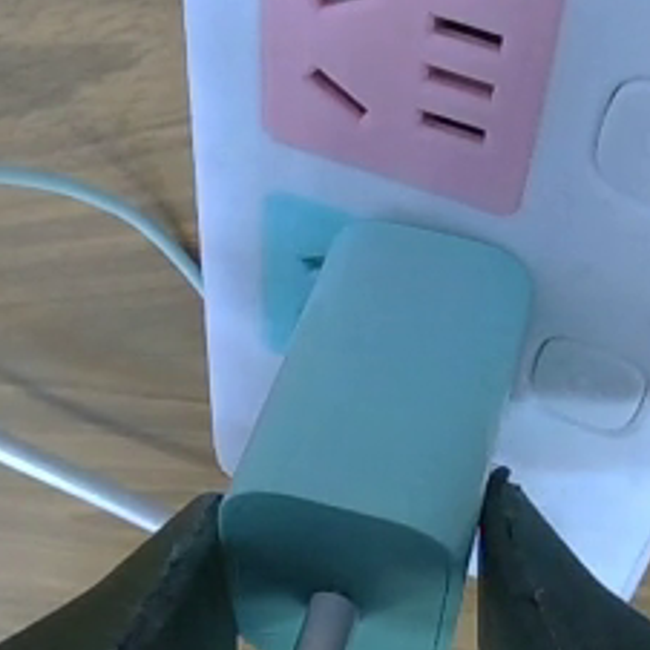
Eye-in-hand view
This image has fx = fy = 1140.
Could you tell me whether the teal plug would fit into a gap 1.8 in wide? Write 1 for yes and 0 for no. 1
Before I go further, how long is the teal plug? 1.8 in
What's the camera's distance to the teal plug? 5.0 in
